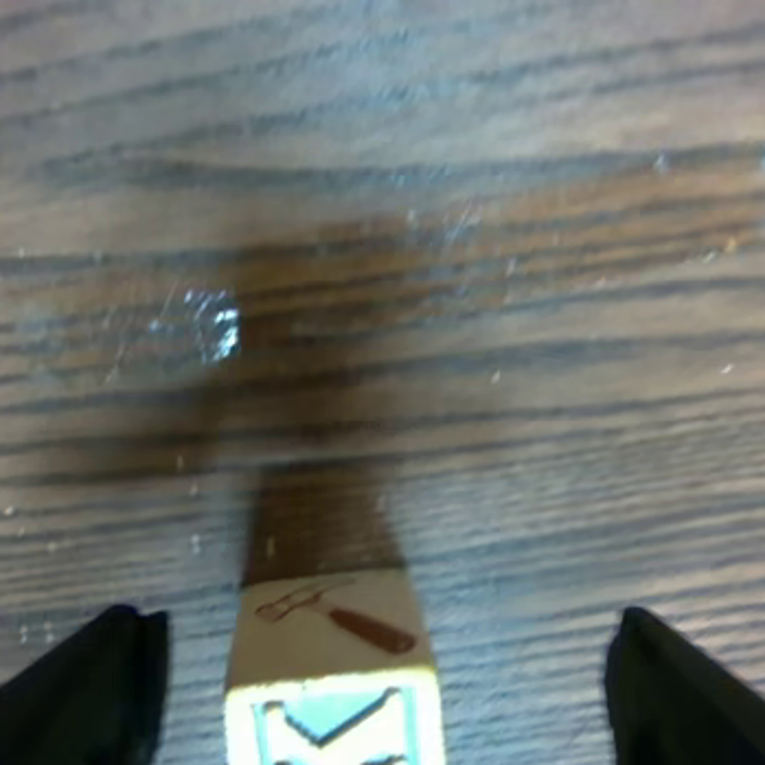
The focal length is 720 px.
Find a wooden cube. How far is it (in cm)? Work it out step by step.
Pixel: (332, 713)
Endpoints: (228, 691), (434, 677)
Size in the image = sqrt((434 - 228)**2 + (691 - 677)**2) = 206 px
Real size ~ 2.8 cm
Depth = focal length * real size / size in the image = 720 * 2.8 / 206 = 9.8 cm
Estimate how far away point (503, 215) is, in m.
0.116
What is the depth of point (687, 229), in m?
0.119
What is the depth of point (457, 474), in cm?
12.5
